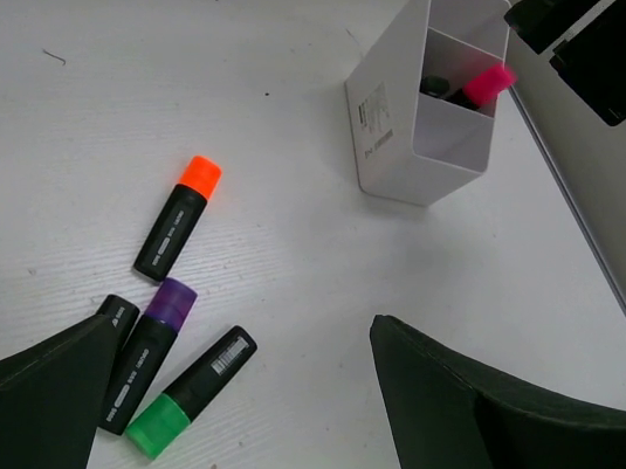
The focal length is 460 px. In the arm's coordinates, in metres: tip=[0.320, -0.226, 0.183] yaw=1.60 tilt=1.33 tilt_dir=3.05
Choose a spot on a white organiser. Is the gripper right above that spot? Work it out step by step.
White organiser: at (400, 144)
Spot straight below the gripper: (142, 397)
Gap right in the picture ≈ 0.187 m
Gap up in the picture ≈ 0.214 m
Picture right, in the arm's axes = (cos(yaw), sin(yaw)) = (cos(1.60), sin(1.60)) = (-0.029, 1.000)
Picture up, in the arm's axes = (-sin(yaw), cos(yaw)) = (-1.000, -0.029)
Move = gap right · picture right + gap up · picture up = 0.187 · (-0.029, 1.000) + 0.214 · (-1.000, -0.029) = (-0.219, 0.181) m
Goal = tip + move = (0.320, -0.226) + (-0.219, 0.181) = (0.101, -0.045) m
Distance to move = √((-0.219)² + 0.181²) = 0.284 m
Lined up (within 0.02 m)? 0.284 ≥ 0.02, so no
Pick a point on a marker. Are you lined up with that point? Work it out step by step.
Marker: at (179, 215)
Spot straight below the gripper: (142, 397)
Gap right in the picture ≈ 0.013 m
Gap up in the picture ≈ 0.128 m
Picture right, in the arm's axes = (cos(yaw), sin(yaw)) = (cos(1.60), sin(1.60)) = (-0.029, 1.000)
Picture up, in the arm's axes = (-sin(yaw), cos(yaw)) = (-1.000, -0.029)
Move = gap right · picture right + gap up · picture up = 0.013 · (-0.029, 1.000) + 0.128 · (-1.000, -0.029) = (-0.128, 0.009) m
Goal = tip + move = (0.320, -0.226) + (-0.128, 0.009) = (0.192, -0.217) m
Distance to move = √((-0.128)² + 0.009²) = 0.128 m
Lined up (within 0.02 m)? 0.128 ≥ 0.02, so no
